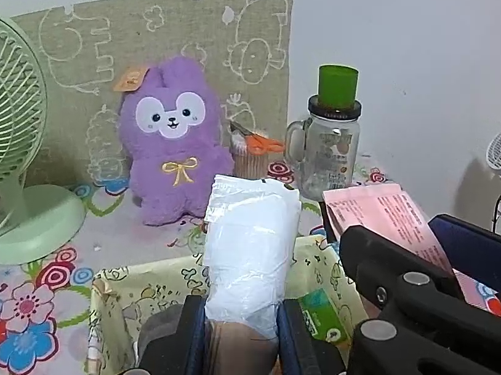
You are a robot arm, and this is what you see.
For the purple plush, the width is 12.8 cm.
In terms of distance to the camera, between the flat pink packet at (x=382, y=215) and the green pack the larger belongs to the green pack.
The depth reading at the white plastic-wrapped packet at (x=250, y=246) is 12.2 cm.
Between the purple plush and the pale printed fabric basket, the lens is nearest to the pale printed fabric basket.
